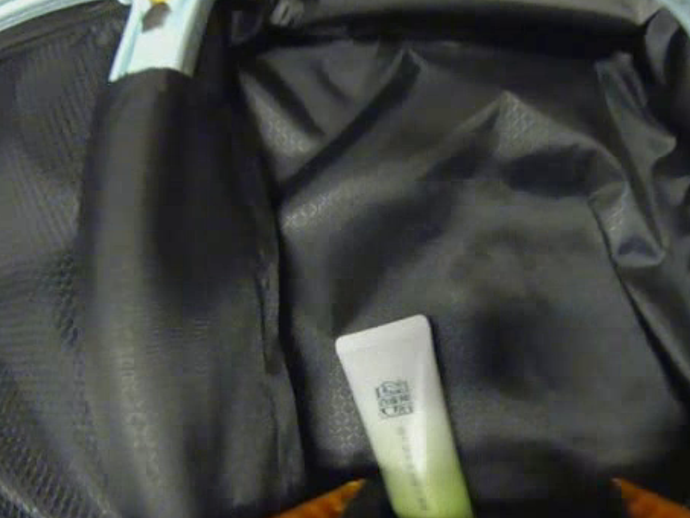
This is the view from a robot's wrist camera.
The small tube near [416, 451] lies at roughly 15.7 cm from the camera.
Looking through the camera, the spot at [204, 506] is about 11.0 cm away.
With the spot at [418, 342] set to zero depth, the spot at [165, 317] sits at -4.8 cm.
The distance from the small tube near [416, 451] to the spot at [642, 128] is 19.7 cm.
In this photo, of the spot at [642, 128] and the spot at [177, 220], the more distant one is the spot at [642, 128].
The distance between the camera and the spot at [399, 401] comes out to 16.1 cm.
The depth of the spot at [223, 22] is 16.3 cm.
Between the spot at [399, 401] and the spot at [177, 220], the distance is 9.9 cm.
